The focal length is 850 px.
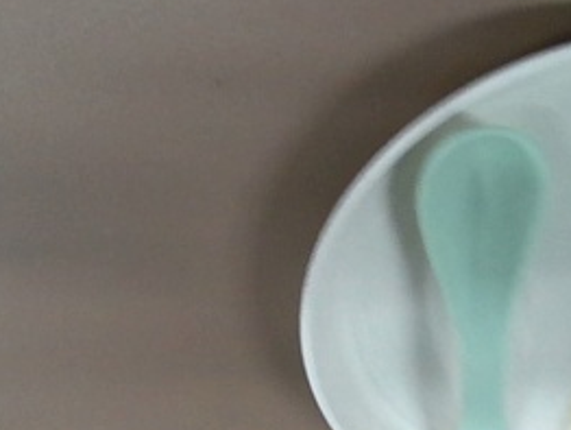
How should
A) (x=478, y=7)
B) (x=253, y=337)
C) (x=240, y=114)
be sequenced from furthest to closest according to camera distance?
(x=253, y=337)
(x=240, y=114)
(x=478, y=7)

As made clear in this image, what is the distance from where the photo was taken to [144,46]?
23.9 centimetres

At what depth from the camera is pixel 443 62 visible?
0.236 meters

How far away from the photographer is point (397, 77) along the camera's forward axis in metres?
0.239

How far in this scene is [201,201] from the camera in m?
0.264

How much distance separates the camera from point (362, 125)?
247mm

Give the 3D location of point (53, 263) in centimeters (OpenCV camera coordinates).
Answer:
(-7.4, 1.6, 28.0)

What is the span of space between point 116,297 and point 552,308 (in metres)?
0.146

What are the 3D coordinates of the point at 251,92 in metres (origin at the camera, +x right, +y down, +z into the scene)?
(-0.009, -0.033, 0.244)

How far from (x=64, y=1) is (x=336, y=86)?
7.4 cm

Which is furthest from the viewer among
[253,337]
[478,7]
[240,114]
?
[253,337]

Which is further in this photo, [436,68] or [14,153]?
[14,153]

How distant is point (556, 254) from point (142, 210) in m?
0.131

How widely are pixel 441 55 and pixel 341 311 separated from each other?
0.291ft

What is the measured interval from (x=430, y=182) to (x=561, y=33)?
0.177 feet

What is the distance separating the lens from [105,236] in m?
0.273

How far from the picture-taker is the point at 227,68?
0.790ft

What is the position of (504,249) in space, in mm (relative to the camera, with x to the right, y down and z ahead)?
(68, 11, 258)

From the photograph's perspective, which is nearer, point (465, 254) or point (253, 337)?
point (465, 254)

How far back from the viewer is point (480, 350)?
28.1cm

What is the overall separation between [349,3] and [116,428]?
18.2 cm

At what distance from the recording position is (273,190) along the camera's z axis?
0.261m
